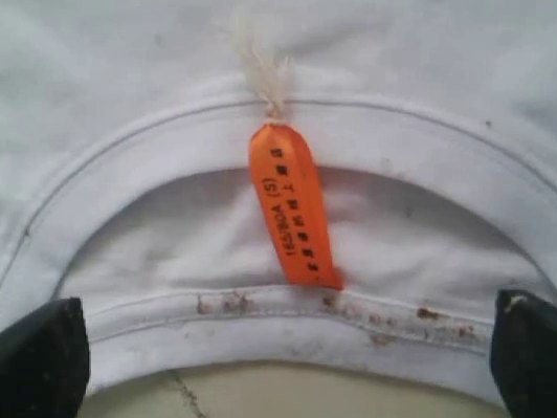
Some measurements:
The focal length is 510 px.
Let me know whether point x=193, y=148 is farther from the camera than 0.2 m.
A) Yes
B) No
B
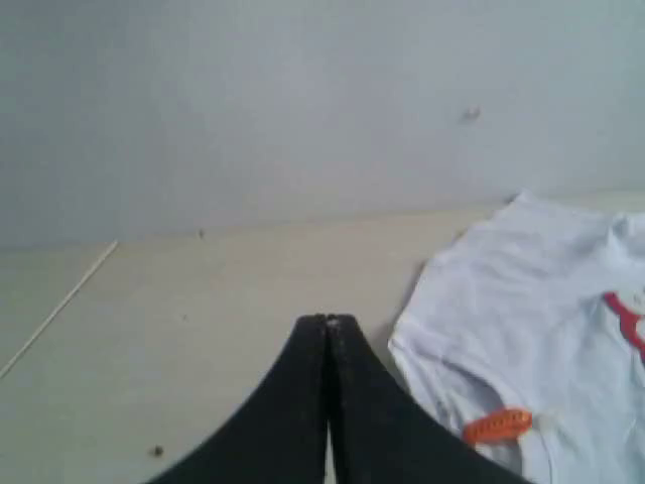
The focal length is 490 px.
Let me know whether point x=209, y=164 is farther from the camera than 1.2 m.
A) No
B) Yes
A
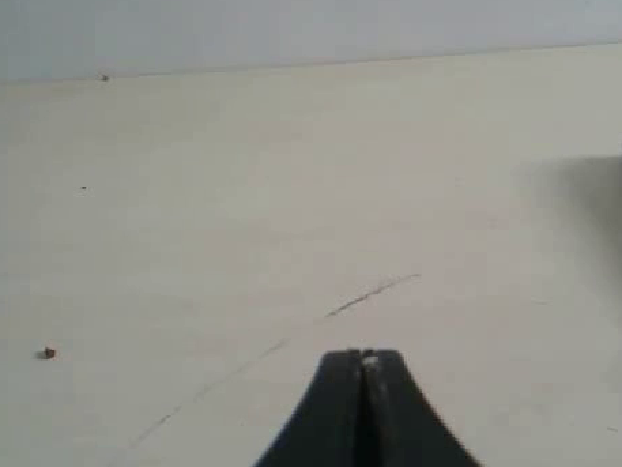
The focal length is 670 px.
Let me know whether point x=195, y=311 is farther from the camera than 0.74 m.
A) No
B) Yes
A
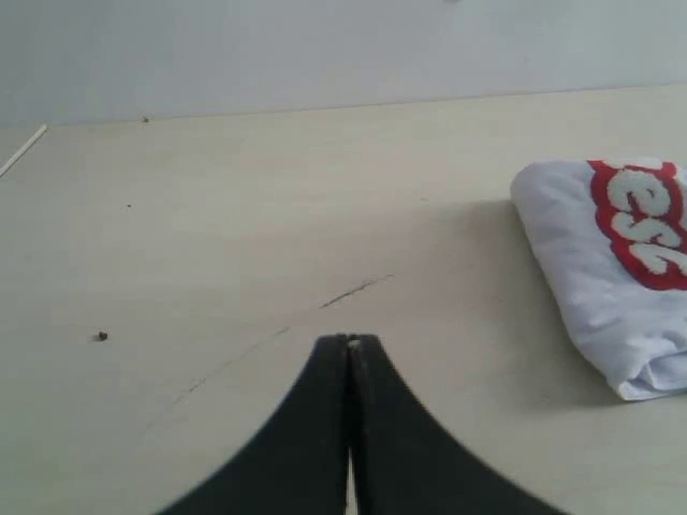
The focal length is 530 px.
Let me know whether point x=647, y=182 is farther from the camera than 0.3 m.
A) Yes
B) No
A
